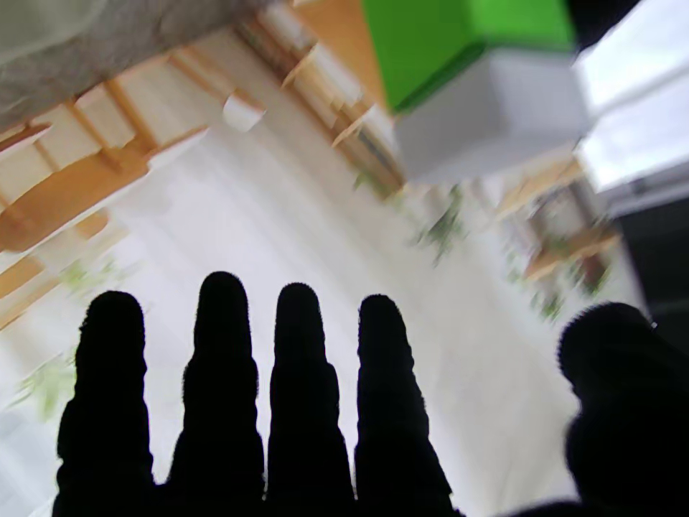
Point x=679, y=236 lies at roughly 1.818 meters from the camera.
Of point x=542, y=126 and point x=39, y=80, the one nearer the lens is point x=542, y=126.
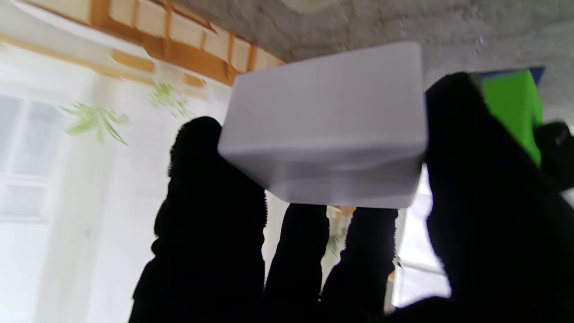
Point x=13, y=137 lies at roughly 0.288 meters from the camera.
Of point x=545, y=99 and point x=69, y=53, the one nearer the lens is point x=69, y=53.
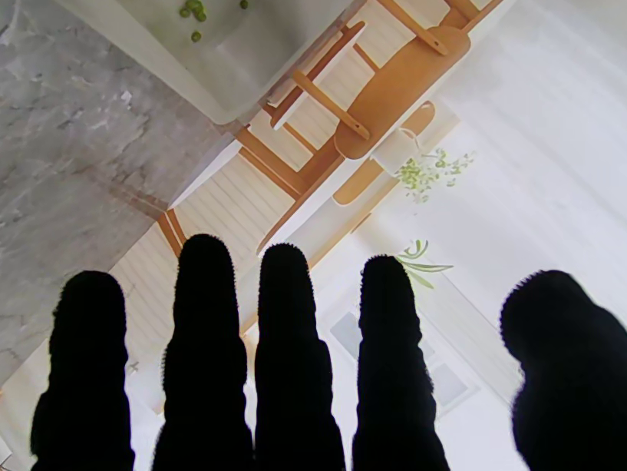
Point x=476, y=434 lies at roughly 0.444 meters from the camera.
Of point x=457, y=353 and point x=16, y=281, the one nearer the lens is point x=16, y=281.
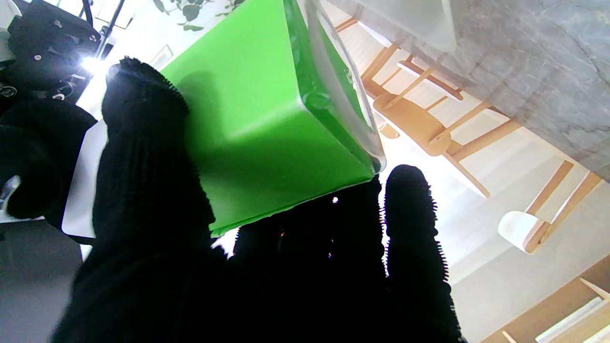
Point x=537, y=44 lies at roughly 0.233 meters from the camera.
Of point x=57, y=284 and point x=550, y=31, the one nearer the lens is point x=550, y=31.
